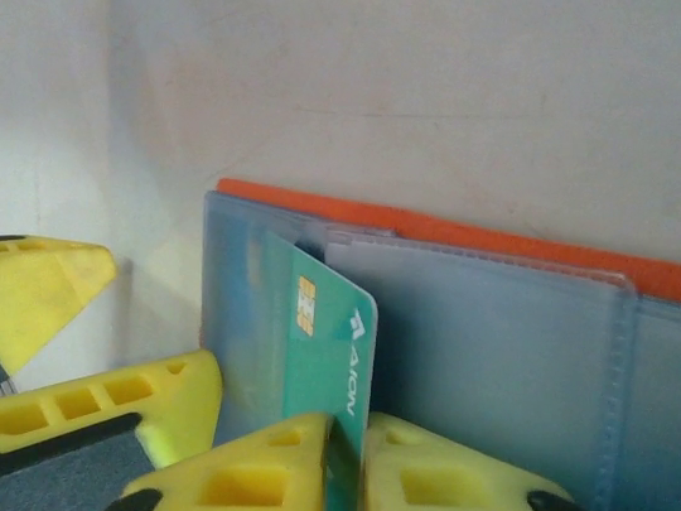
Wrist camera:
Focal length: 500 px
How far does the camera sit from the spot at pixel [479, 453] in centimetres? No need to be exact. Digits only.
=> 8
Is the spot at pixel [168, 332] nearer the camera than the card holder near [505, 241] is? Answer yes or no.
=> No.
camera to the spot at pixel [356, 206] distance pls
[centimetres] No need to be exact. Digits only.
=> 11
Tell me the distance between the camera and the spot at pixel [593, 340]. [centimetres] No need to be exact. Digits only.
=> 7
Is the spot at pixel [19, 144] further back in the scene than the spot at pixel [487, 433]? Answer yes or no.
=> Yes.
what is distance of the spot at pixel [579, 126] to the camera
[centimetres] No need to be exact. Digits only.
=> 7
